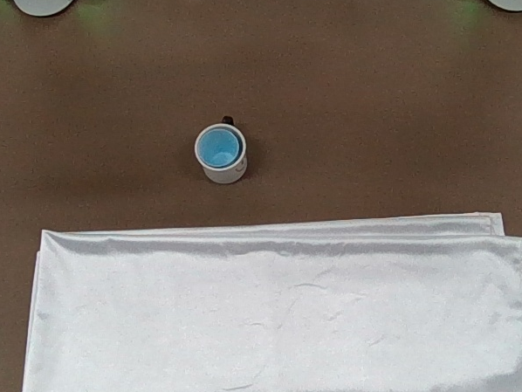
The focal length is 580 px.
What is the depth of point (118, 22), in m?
1.274
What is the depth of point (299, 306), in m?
1.044
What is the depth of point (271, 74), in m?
1.216
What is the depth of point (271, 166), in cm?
114.5
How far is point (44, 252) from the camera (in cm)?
106.7
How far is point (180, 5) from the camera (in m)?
1.277
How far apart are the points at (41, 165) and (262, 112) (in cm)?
45.9
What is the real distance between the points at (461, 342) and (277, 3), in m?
0.799
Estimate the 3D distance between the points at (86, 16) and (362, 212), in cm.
74.6
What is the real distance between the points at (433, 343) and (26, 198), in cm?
82.0
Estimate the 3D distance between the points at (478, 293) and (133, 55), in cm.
85.3
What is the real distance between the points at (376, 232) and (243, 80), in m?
0.426
